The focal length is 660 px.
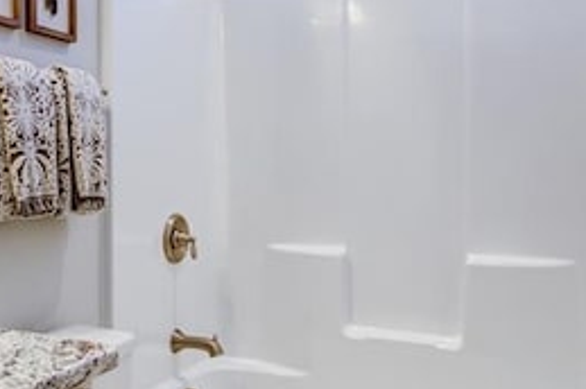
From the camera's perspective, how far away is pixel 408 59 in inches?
99.5

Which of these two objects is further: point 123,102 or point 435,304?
point 435,304

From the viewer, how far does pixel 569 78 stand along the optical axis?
2.43m

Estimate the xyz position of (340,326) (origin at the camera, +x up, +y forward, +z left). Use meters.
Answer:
(-0.48, 2.55, -0.15)

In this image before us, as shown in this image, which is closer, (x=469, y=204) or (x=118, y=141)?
(x=118, y=141)

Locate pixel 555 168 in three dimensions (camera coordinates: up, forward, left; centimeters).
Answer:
(9, 244, -82)

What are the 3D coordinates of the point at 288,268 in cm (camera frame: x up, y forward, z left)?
(-28, 261, 4)

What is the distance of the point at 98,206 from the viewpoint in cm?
164

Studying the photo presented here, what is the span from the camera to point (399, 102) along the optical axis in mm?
2539

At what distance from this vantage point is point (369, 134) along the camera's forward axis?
2.56 m

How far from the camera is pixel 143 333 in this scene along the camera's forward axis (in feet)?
6.90

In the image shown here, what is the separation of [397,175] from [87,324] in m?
1.26

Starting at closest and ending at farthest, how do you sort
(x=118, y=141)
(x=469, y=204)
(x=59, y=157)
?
1. (x=59, y=157)
2. (x=118, y=141)
3. (x=469, y=204)

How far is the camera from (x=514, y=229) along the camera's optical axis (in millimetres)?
2469

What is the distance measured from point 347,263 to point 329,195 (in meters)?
0.26

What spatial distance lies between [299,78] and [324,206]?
1.66ft

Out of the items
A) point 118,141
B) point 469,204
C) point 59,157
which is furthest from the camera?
point 469,204

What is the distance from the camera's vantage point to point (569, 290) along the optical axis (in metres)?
2.43

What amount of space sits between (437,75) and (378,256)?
68 cm

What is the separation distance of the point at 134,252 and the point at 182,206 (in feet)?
1.21

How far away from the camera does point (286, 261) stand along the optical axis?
8.56ft

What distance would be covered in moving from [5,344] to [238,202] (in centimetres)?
175

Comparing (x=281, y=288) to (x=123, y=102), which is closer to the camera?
(x=123, y=102)
